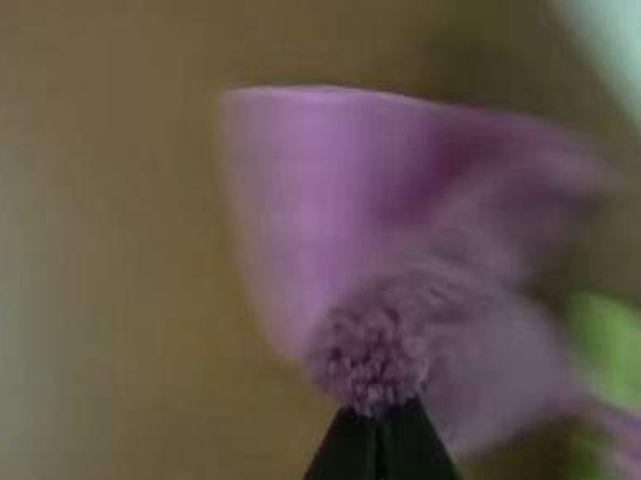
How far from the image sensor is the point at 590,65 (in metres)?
0.378

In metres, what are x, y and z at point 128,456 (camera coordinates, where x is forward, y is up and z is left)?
(0.280, -0.108, 0.095)

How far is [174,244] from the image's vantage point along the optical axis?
280 millimetres

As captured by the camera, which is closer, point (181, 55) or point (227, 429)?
point (181, 55)

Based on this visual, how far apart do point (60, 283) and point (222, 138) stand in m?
0.104

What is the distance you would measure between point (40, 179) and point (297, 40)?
0.147 m

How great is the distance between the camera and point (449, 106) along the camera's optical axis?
0.334 m

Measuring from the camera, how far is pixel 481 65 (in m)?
0.342

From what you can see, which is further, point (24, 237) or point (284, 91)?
point (284, 91)

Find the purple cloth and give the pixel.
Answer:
[378, 232]

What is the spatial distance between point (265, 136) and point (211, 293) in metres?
0.088

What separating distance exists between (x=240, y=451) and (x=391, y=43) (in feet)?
0.818

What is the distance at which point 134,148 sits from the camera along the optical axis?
0.271 m

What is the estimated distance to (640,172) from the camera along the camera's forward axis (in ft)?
1.325

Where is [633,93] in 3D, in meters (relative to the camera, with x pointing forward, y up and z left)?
(0.393, 0.114, -0.244)

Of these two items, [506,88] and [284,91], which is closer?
[284,91]

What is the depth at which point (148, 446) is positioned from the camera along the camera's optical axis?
0.283 meters

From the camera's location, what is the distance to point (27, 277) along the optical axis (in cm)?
25.9
